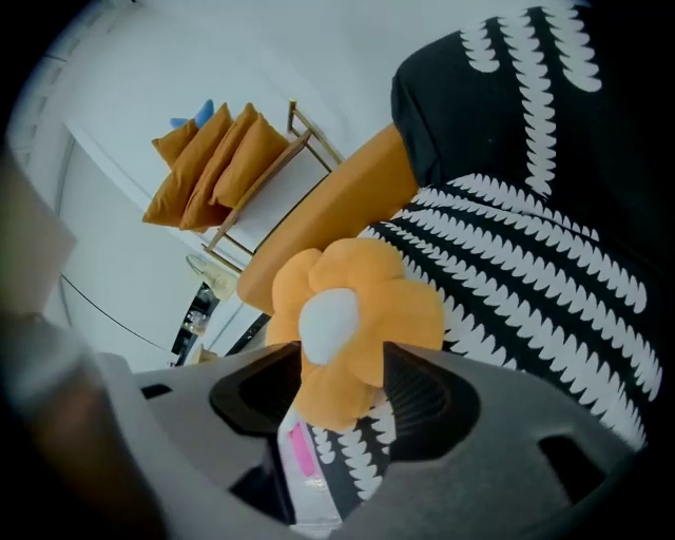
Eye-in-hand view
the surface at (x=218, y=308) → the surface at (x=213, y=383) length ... 166.2 cm.
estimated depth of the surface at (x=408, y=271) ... 24.5 cm.
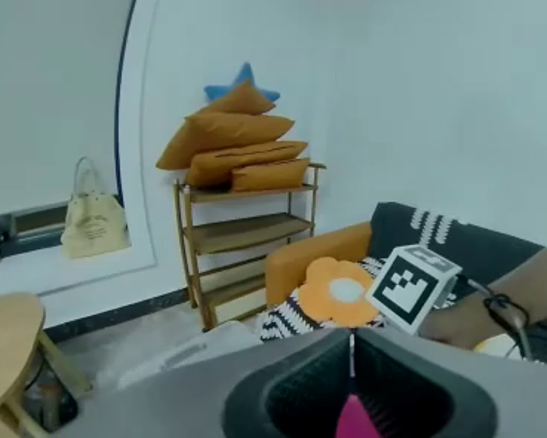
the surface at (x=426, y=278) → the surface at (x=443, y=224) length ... 83.1 cm.
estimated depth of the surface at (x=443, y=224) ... 76.6 cm.
